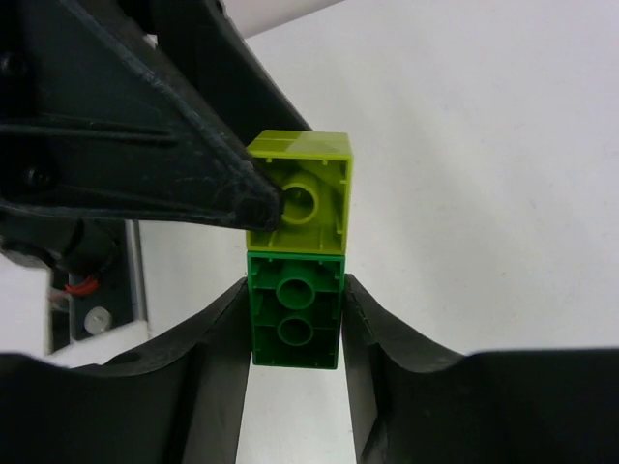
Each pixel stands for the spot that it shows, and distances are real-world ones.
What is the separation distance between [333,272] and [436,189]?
0.311 meters

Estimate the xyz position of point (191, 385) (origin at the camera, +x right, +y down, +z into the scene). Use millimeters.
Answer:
(-22, 27, 69)

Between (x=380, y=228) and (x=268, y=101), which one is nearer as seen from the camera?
(x=268, y=101)

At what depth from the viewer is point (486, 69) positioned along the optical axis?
45.5 centimetres

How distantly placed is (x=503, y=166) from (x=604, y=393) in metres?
0.420

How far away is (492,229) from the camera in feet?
1.239

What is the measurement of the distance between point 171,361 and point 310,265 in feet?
0.213

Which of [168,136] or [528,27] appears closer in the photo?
[168,136]

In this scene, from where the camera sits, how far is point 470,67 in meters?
0.461

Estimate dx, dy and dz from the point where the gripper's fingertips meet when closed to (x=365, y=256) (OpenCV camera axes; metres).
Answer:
(0.060, 0.003, 0.245)

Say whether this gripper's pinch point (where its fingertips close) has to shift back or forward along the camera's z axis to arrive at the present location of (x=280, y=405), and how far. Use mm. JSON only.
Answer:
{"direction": "forward", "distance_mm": 206}

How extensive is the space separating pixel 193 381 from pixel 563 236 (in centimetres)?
39.2

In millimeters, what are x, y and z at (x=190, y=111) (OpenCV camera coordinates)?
(-32, -32, 100)

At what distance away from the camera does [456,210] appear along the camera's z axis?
39.3cm

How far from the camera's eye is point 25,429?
0.035 metres

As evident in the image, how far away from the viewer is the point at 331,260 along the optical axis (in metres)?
0.122

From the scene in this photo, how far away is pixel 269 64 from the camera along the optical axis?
53.5 cm

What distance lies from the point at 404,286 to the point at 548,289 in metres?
0.128

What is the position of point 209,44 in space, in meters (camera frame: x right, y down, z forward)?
(-0.040, -0.074, 0.148)

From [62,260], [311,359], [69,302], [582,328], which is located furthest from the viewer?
[69,302]

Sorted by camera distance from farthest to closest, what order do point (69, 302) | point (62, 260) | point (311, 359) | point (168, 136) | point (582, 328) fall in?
point (69, 302), point (62, 260), point (582, 328), point (311, 359), point (168, 136)

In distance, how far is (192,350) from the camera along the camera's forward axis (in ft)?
0.258

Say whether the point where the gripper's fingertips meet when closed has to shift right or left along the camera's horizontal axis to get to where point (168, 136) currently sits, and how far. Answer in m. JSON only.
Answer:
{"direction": "left", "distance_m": 0.034}

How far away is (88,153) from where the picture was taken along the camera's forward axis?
11.1 cm

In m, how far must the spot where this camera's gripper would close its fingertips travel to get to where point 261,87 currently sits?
0.078

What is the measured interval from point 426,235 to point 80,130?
1.112 feet

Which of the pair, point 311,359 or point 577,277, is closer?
point 311,359
